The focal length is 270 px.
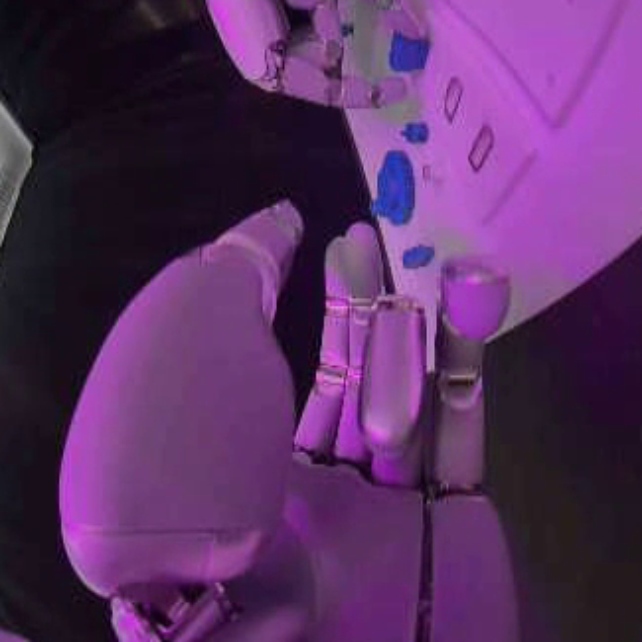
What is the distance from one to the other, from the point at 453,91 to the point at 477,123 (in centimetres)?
2.9

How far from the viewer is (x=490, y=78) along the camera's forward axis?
0.105 meters

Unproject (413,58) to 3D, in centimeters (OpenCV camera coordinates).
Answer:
(7.7, -15.7, 16.1)

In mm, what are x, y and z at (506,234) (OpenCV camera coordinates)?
(106, -37, 129)

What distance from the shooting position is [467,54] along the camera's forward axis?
0.115 metres

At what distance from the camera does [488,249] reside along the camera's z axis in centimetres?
14.8

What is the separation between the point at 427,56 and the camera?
5.94 inches

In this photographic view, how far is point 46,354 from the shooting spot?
0.547m

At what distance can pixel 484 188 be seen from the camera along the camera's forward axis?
13.8 centimetres

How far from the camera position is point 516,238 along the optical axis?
122 millimetres

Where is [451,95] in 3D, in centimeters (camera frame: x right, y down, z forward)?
(9.0, -11.5, 14.2)

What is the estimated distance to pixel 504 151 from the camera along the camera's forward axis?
11.4 centimetres

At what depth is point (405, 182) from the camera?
0.224 m
